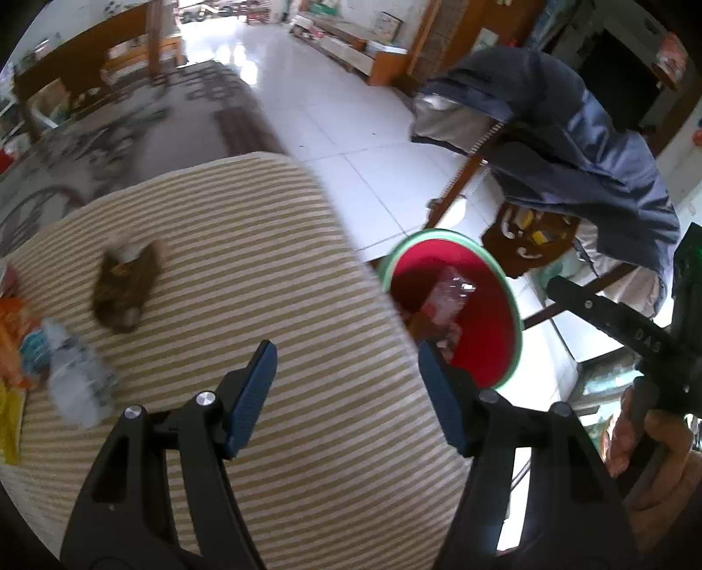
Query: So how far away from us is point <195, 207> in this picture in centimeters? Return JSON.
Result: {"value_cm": 22}
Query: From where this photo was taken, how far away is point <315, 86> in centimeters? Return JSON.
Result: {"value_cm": 178}
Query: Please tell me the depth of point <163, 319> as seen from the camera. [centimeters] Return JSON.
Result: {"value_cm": 17}
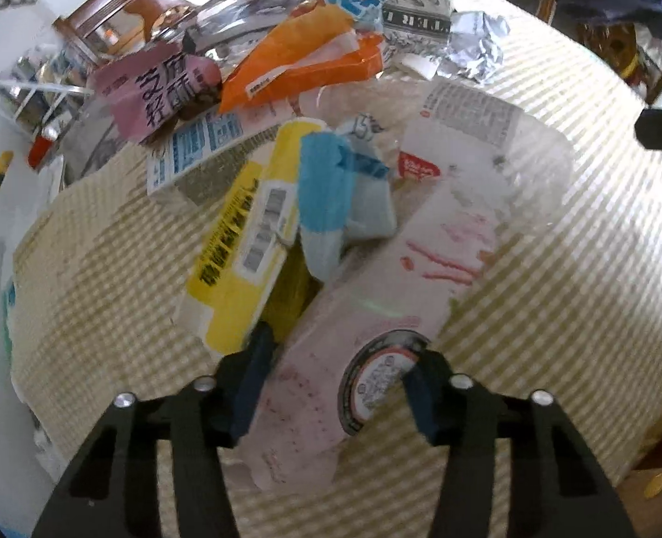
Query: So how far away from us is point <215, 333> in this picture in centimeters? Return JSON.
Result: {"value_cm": 11}
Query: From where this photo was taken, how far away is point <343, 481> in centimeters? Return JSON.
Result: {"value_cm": 12}
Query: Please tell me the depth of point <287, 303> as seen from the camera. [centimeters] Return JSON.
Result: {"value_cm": 11}
